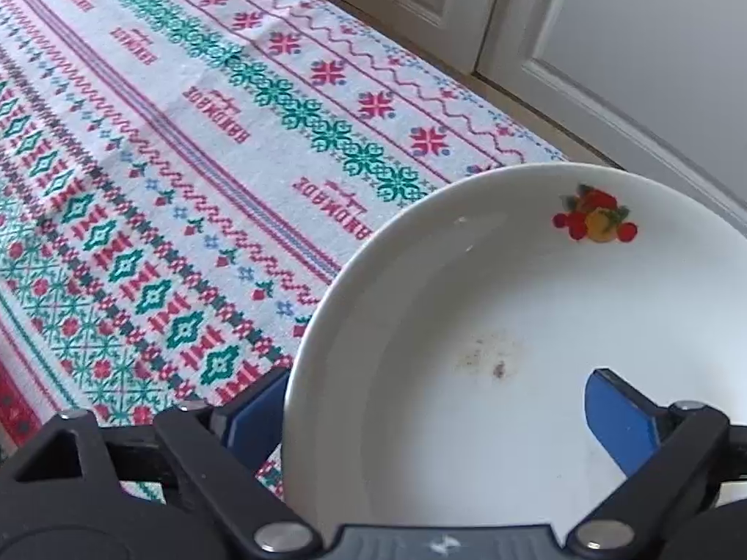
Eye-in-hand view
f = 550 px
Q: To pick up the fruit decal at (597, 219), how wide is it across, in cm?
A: 1.7cm.
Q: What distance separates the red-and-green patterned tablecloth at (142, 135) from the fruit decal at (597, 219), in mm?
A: 181mm.
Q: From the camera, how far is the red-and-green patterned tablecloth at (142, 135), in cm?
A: 19.8cm.
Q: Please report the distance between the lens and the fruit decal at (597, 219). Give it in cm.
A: 18.0cm.
